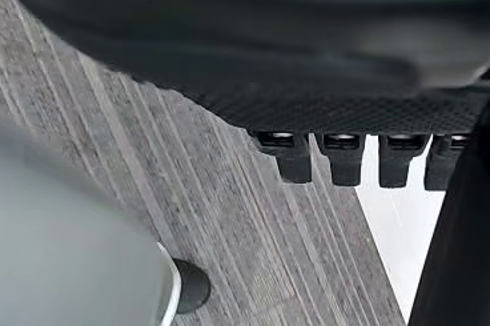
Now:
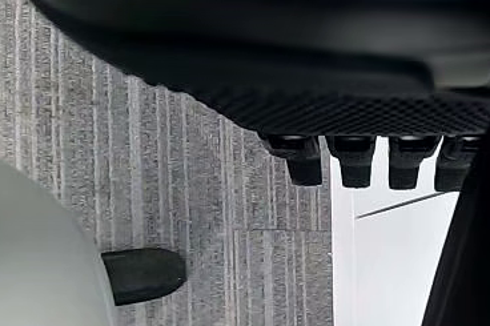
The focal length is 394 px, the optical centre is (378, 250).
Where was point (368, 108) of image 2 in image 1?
on the gripper
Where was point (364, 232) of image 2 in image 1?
hidden
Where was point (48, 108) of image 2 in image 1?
out of view
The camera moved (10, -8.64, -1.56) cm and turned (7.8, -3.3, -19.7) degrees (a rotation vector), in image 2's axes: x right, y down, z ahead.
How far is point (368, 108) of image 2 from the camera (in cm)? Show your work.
Same point in image 1: it moves with the camera, so can't triangulate
Depth ~ 7.0 cm
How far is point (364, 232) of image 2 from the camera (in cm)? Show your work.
Same point in image 1: hidden, so can't triangulate
Depth ~ 52.5 cm
